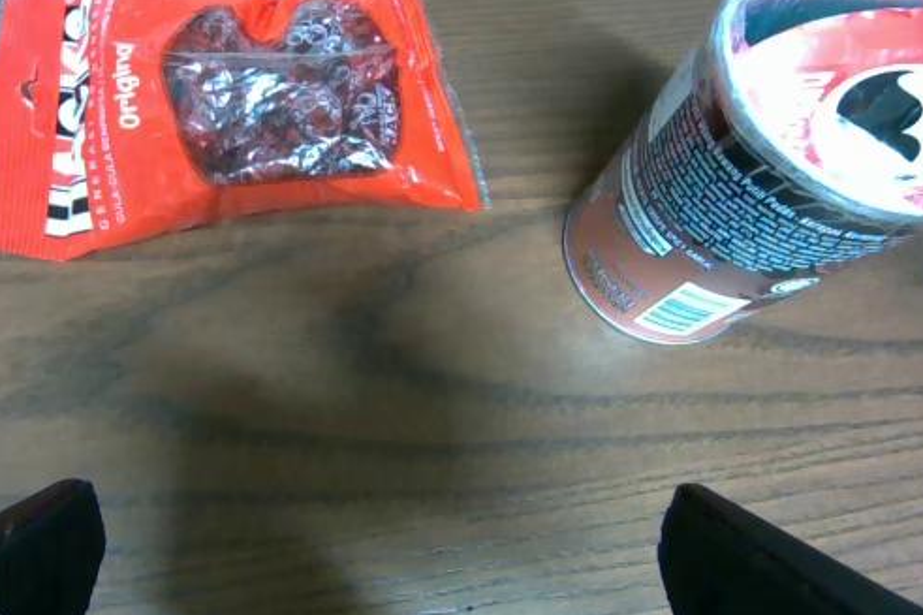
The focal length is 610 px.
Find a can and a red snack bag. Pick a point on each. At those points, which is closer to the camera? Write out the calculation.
Can: pixel (792, 158), depth ≈ 11.7 cm
Red snack bag: pixel (198, 102), depth ≈ 19.3 cm
Comparison: 11.7 < 19.3
Answer: can
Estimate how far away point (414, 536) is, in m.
0.184
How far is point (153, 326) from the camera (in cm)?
20.4
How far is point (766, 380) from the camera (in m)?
0.203
